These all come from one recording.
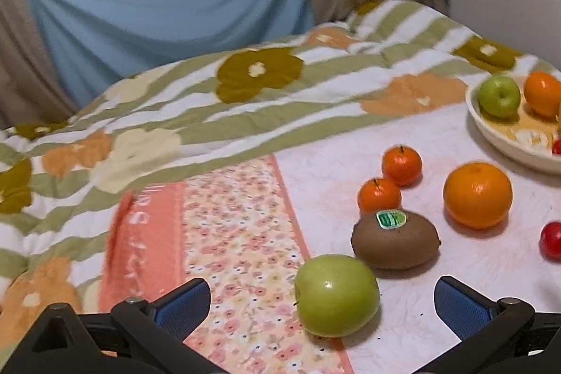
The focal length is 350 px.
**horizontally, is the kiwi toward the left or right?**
Right

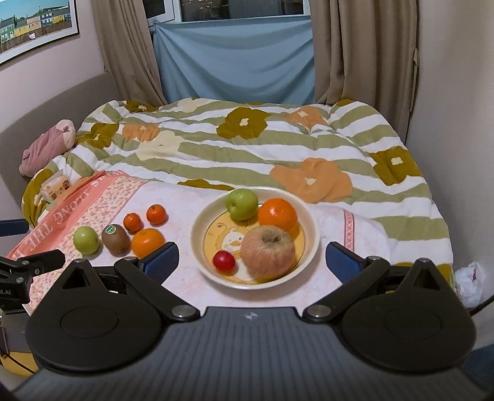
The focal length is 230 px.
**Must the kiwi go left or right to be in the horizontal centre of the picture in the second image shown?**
Right

